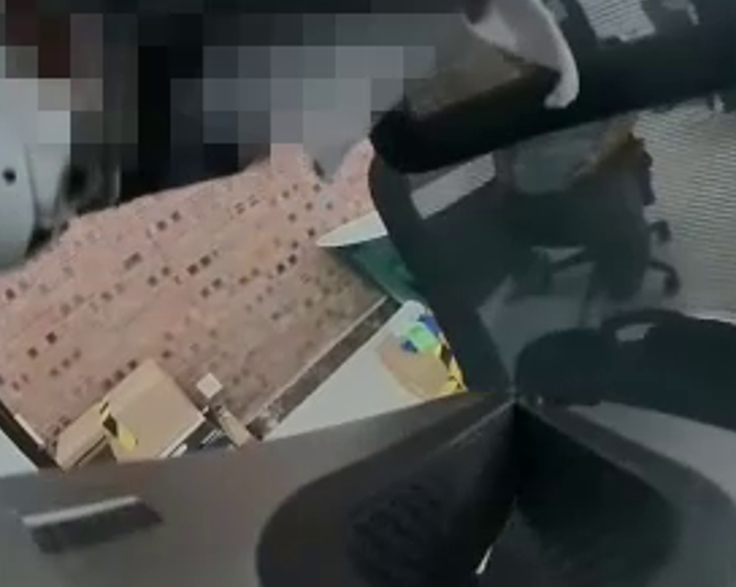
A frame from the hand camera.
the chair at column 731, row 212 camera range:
0.221 m
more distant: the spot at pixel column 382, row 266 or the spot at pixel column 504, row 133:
the spot at pixel column 382, row 266
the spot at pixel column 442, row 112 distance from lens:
0.317 m
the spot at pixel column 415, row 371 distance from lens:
1.652 m
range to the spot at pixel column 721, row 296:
0.258 m
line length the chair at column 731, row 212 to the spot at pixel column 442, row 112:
0.255 m
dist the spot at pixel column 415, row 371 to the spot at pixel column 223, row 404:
0.875 m
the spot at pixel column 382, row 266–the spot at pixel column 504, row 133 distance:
1.530 m
